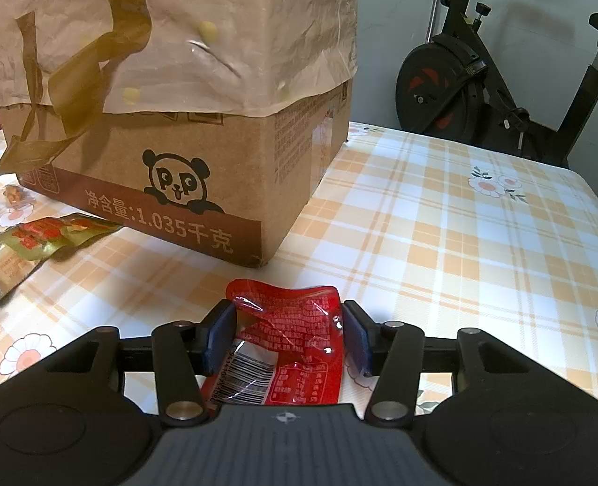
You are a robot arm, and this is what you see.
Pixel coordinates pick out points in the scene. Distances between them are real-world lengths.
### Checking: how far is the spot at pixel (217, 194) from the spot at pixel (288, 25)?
Approx. 90 mm.

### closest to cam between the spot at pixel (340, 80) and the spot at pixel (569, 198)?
The spot at pixel (340, 80).

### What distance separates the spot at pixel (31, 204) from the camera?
Approx. 245 mm.

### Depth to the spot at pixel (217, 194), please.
Approx. 174 mm.

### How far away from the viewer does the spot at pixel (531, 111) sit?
Approx. 1037 mm.

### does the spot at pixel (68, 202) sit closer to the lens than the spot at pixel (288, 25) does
No.

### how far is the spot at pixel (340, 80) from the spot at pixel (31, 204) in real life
Approx. 280 mm.

